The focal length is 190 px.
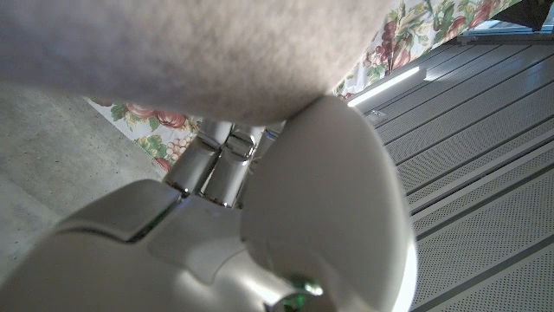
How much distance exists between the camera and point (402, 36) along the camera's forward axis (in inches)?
20.68

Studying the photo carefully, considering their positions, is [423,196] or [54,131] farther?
[423,196]

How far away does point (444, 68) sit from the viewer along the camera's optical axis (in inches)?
69.91

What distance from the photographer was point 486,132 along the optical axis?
3.788 feet

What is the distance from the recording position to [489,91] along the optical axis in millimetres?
1381

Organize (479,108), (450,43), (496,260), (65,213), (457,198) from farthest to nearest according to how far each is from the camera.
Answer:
1. (450,43)
2. (479,108)
3. (457,198)
4. (496,260)
5. (65,213)

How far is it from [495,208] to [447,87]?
113.1 centimetres

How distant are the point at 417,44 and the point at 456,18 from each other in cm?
12.2

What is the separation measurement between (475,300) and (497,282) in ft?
0.343

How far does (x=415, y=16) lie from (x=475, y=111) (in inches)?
49.70

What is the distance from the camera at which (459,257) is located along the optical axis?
2.583ft

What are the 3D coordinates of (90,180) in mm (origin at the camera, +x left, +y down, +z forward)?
(408, 41, 427)

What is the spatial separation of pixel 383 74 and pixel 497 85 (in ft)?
5.155

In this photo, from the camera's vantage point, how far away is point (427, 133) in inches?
51.58

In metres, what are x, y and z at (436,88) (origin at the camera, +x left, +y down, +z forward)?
(-1.378, -0.560, 1.617)

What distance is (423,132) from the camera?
52.43 inches

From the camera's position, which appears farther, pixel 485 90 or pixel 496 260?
pixel 485 90

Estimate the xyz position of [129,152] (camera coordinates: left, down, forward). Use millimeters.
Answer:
(425, -24, 567)

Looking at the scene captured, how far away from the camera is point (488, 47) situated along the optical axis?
1768 millimetres

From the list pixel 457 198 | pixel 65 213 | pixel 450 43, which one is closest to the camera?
pixel 65 213

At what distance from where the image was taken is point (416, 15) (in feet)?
1.672

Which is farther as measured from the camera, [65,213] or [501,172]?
[501,172]

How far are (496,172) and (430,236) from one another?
19.74 inches
